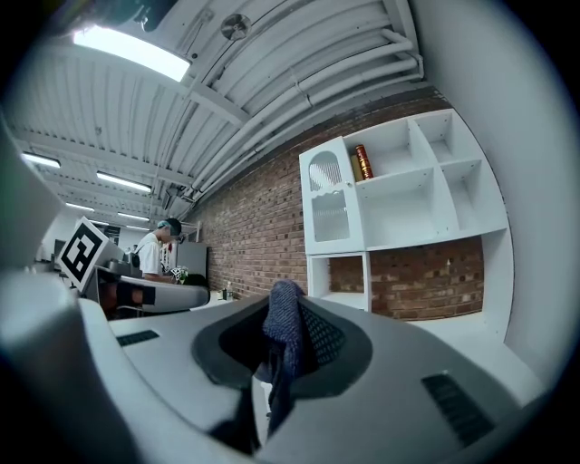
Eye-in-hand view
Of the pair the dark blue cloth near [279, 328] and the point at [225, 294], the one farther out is the point at [225, 294].
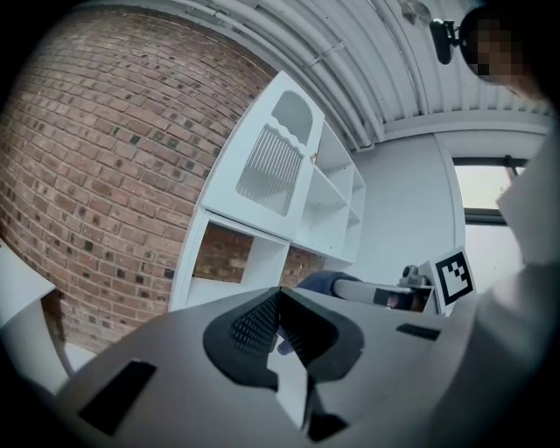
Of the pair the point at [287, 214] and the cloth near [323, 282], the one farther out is the point at [287, 214].
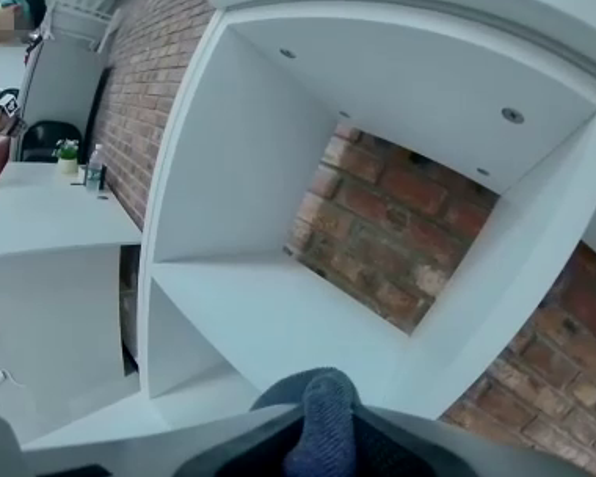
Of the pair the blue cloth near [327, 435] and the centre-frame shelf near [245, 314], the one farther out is the centre-frame shelf.
